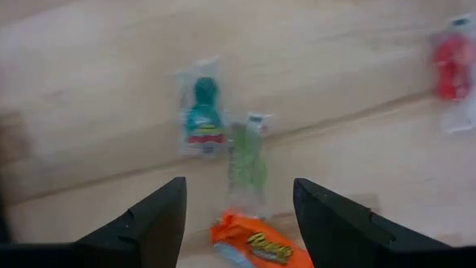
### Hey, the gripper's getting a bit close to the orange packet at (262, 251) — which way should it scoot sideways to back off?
left

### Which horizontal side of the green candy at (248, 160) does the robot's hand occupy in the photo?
left

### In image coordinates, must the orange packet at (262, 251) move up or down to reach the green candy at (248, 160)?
up

